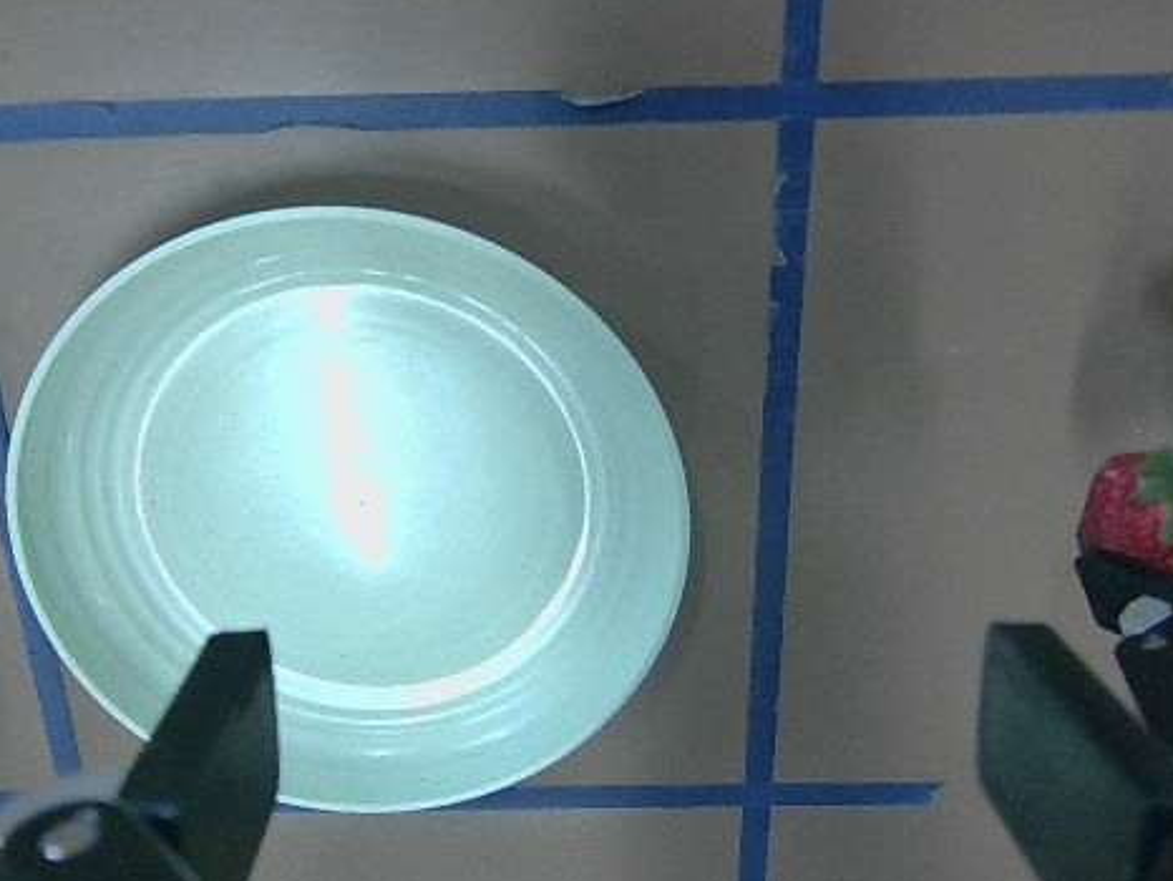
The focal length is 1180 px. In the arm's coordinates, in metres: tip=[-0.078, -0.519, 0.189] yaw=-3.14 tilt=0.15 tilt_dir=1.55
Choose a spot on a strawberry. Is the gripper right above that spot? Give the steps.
Strawberry: at (1156, 509)
Spot straight below the gripper: (596, 275)
Error right in the picture: about 0.136 m
Error up in the picture: about -0.043 m
Picture right, in the arm's axes = (cos(yaw), sin(yaw)) = (cos(-3.14), sin(-3.14)) = (-1.000, -0.002)
Picture up, in the arm's axes = (-sin(yaw), cos(yaw)) = (0.002, -1.000)
Move = error right * picture right + error up * picture up = 0.136 * (-1.000, -0.002) + (-0.043) * (0.002, -1.000) = (-0.136, 0.043) m
Target = tip + move = (-0.078, -0.519) + (-0.136, 0.043) = (-0.214, -0.476) m
Distance to move = sqrt((-0.136)^2 + 0.043^2) = 0.143 m
Lined up (within 0.02 m)? 0.143 >= 0.02, so no
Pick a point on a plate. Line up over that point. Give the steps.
Plate: at (346, 434)
Spot straight below the gripper: (596, 275)
Error right in the picture: about -0.074 m
Error up in the picture: about -0.046 m
Picture right, in the arm's axes = (cos(yaw), sin(yaw)) = (cos(-3.14), sin(-3.14)) = (-1.000, -0.002)
Picture up, in the arm's axes = (-sin(yaw), cos(yaw)) = (0.002, -1.000)
Move = error right * picture right + error up * picture up = -0.074 * (-1.000, -0.002) + (-0.046) * (0.002, -1.000) = (0.074, 0.046) m
Target = tip + move = (-0.078, -0.519) + (0.074, 0.046) = (-0.004, -0.473) m
Distance to move = sqrt(0.074^2 + 0.046^2) = 0.087 m
Lined up already (within 0.02 m)? 0.087 >= 0.02, so no
